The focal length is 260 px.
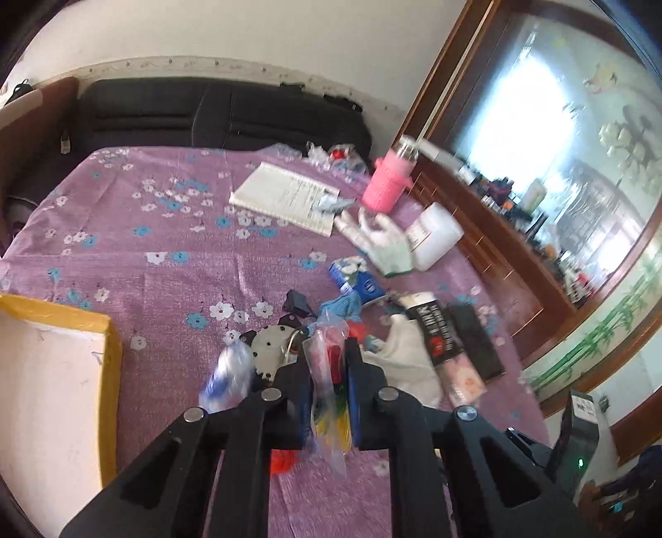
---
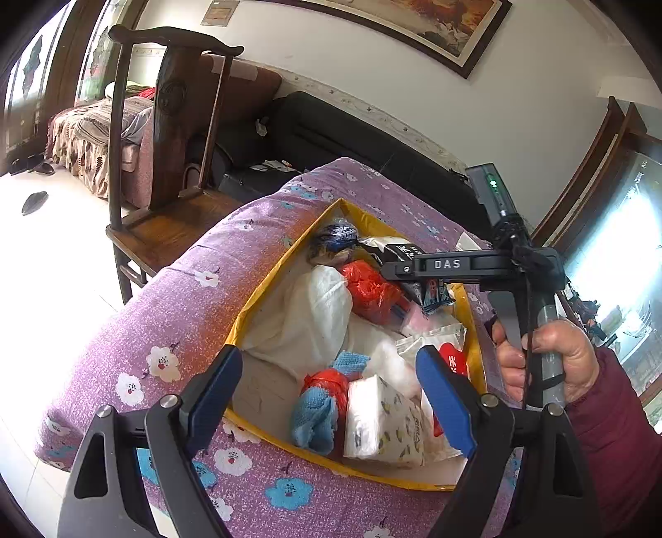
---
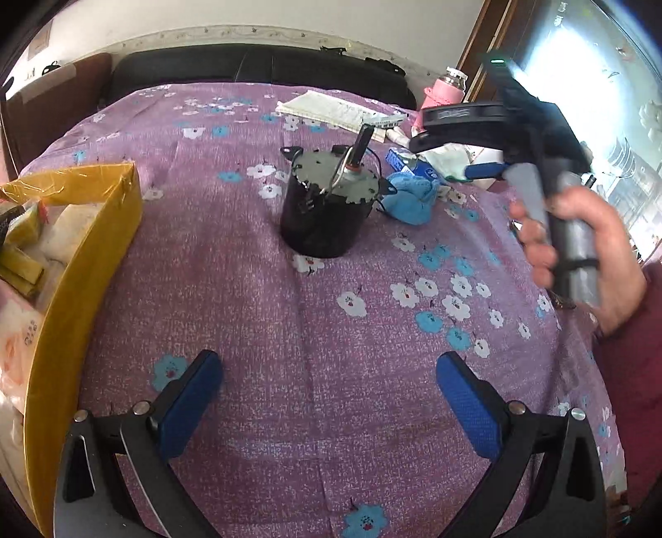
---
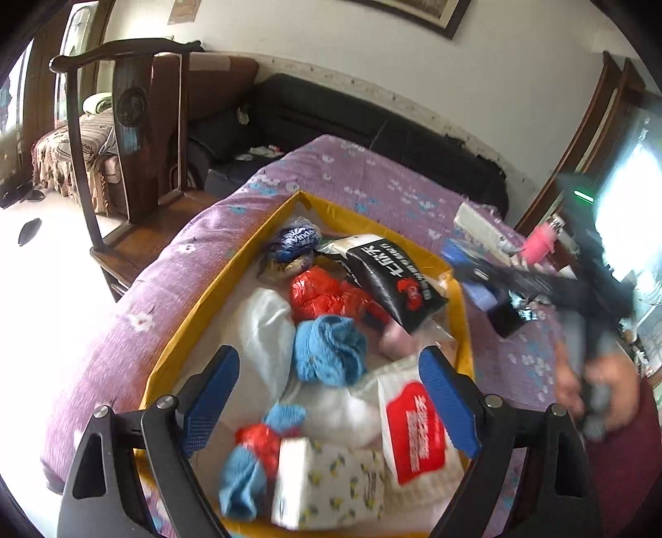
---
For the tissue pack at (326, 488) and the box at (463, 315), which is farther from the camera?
The box
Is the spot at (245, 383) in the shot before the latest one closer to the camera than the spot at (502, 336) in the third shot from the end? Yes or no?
Yes
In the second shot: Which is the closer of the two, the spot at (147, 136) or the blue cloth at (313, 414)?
The blue cloth at (313, 414)
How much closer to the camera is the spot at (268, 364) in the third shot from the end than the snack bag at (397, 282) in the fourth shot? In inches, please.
1.1 inches
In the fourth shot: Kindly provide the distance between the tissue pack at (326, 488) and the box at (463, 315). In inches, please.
8.8 inches
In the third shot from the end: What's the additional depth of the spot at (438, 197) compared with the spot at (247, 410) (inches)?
53.8 inches
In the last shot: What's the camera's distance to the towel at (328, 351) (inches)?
6.2 inches
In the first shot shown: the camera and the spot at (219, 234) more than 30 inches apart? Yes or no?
No
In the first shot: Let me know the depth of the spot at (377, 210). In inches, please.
21.9 inches
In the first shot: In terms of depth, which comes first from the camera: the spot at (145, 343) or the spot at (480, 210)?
The spot at (145, 343)
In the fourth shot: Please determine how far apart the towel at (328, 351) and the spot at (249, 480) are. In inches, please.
3.7 inches
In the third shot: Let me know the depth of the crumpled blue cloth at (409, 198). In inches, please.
8.2 inches
